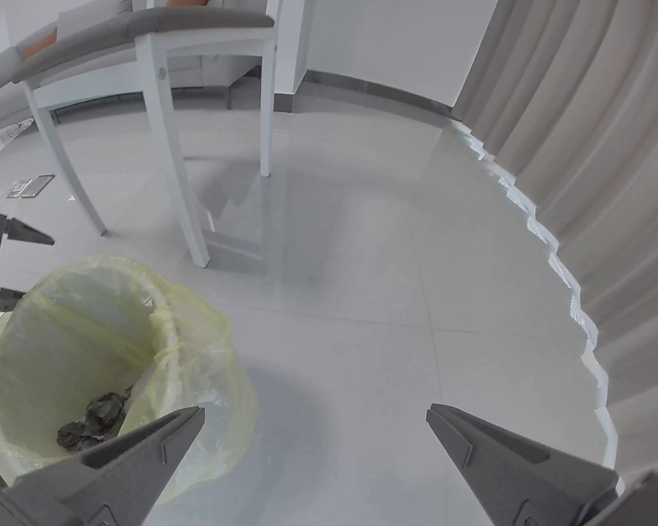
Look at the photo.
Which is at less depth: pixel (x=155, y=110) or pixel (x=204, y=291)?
pixel (x=155, y=110)
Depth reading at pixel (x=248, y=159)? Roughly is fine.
roughly 30 inches
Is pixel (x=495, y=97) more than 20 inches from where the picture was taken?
yes
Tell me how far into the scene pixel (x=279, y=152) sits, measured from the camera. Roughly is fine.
roughly 33 inches
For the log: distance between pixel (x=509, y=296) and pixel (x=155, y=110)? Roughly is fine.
roughly 34 inches
